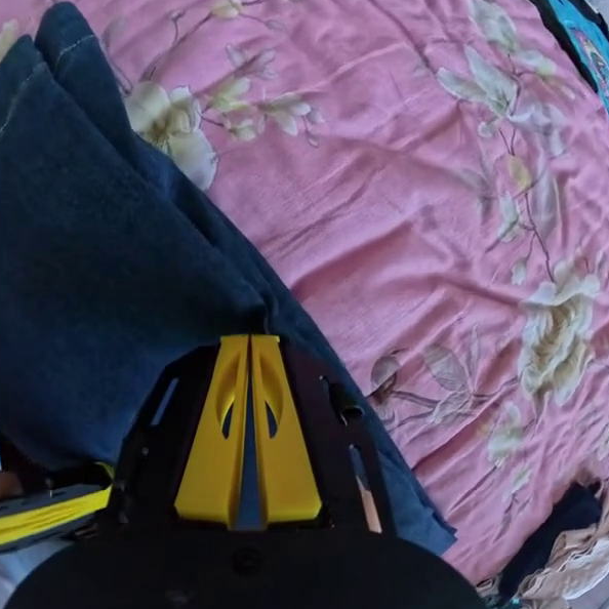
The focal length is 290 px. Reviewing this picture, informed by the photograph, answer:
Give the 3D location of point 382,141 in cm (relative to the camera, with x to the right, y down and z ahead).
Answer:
(6.8, -13.1, 21.5)

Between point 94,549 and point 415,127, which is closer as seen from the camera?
point 94,549

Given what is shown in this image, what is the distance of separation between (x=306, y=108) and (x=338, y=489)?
23.7 centimetres

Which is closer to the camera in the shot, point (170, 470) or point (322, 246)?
point (170, 470)

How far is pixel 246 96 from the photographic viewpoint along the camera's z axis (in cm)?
18.5

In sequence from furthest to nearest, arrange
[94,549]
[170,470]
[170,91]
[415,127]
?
1. [415,127]
2. [170,91]
3. [170,470]
4. [94,549]

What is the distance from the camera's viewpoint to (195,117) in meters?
0.179

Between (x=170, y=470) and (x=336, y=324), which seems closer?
(x=170, y=470)

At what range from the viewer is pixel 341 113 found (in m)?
0.204

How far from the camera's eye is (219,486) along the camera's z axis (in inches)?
2.23

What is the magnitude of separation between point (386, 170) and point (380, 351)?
0.475 ft

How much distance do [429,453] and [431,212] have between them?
227mm

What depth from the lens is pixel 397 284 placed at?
0.231 m

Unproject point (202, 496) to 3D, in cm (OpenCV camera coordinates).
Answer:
(-2.2, 4.4, 5.3)

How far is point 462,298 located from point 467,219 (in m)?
0.071

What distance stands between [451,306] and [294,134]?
19.1 cm

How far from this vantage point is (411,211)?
8.92 inches

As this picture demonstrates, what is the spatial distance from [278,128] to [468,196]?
0.578 ft

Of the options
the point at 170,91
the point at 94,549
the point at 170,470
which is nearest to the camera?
the point at 94,549

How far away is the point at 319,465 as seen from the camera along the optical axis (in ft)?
0.216

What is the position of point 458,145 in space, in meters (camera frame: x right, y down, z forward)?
(0.149, -0.148, 0.234)

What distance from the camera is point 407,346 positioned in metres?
0.241

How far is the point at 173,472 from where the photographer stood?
0.057 m
